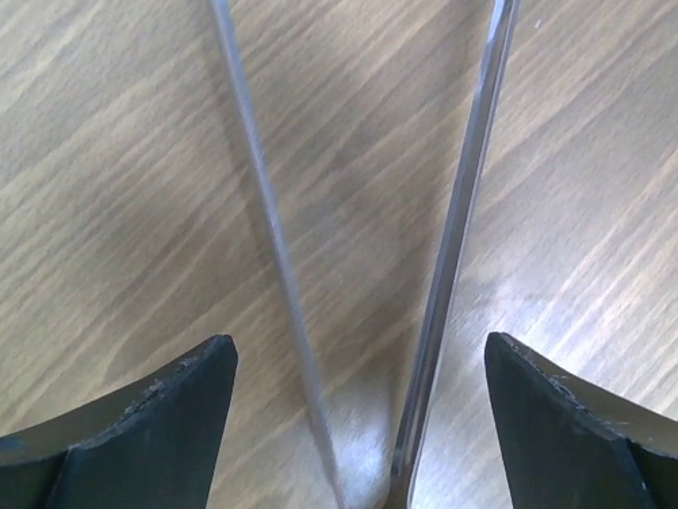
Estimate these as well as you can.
Question: I want to know how far the point at <385, 283> is from the point at <322, 79>. Measure in mm.
Answer: 75 mm

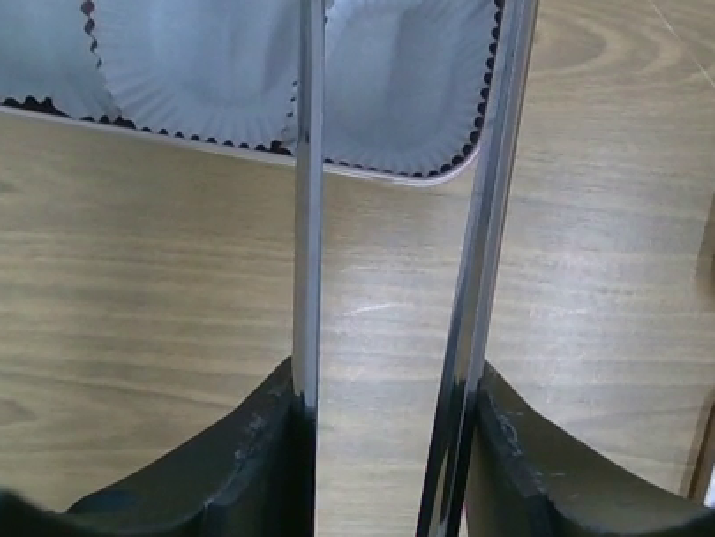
Question: I want to know how far the point at <634, 191> is from the point at <285, 186>. Measure in mm.
Answer: 139 mm

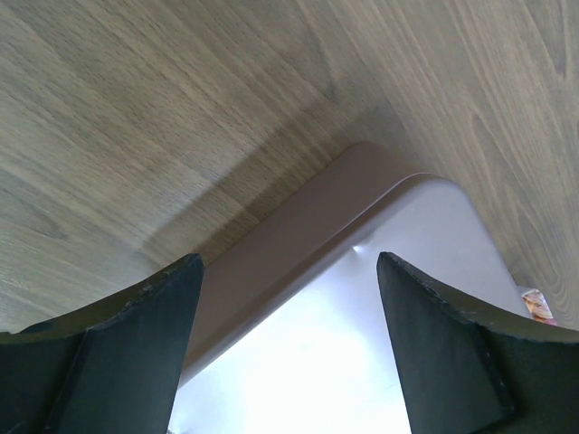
Question: I want to know how far the point at <149, 89> is from the point at <174, 106>. Measure in mm.
Answer: 12 mm

